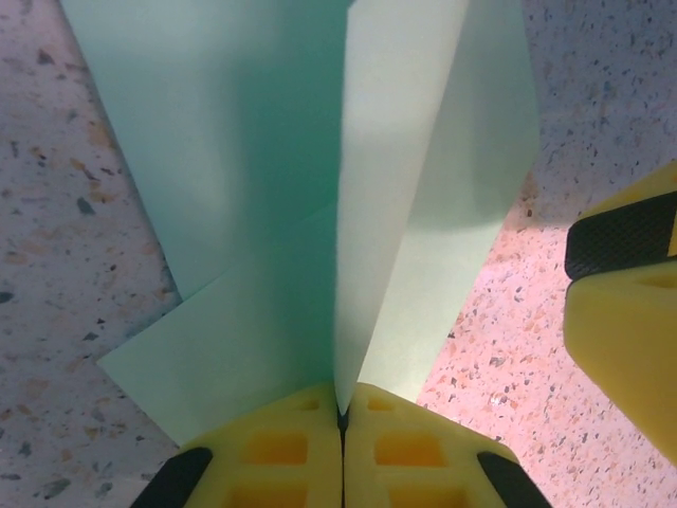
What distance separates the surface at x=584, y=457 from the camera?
0.154 m

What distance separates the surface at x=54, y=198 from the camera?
0.067 m

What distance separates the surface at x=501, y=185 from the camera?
0.108 m

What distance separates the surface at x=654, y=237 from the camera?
0.087 m

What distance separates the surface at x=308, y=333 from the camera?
0.090 m

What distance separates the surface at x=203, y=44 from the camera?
0.071 m

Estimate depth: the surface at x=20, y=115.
0.063 m

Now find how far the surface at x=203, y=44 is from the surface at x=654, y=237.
0.098 m

